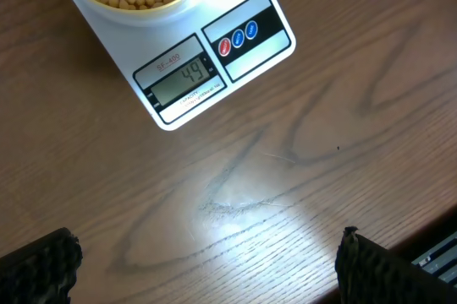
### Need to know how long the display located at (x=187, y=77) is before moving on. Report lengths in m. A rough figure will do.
The longest side of the display located at (x=187, y=77) is approximately 0.05 metres.

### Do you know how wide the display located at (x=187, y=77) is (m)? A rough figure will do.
A grasp on the display located at (x=187, y=77) requires a jaw opening of about 0.02 metres.

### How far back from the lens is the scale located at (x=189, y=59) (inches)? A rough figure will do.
The estimated depth of the scale located at (x=189, y=59) from the camera is 10 inches.

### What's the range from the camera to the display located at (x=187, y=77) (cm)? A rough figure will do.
The range from the camera to the display located at (x=187, y=77) is 25 centimetres.

